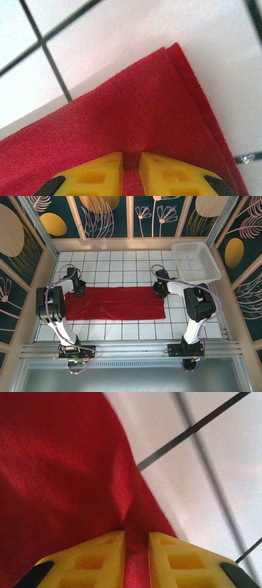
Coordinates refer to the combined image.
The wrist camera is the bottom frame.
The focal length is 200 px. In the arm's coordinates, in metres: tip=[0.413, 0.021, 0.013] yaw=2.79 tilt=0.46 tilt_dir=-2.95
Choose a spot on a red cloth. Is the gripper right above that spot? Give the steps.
Red cloth: pixel (38, 446)
Going straight down, the gripper lands at: (136, 540)
Offset right in the image ~ -0.037 m
Offset up in the image ~ 0.046 m
Image right, in the arm's axes = (cos(yaw), sin(yaw)) = (cos(2.79), sin(2.79)) = (-0.939, 0.344)
Image up, in the arm's axes = (-sin(yaw), cos(yaw)) = (-0.344, -0.939)
Move = offset right * image right + offset up * image up = -0.037 * (-0.939, 0.344) + 0.046 * (-0.344, -0.939) = (0.019, -0.056) m
Target = tip + move = (0.413, 0.021) + (0.019, -0.056) = (0.432, -0.035) m
Length of the move = sqrt(0.019**2 + (-0.056)**2) = 0.059 m
Lined up (within 0.02 m)? 0.059 >= 0.02, so no
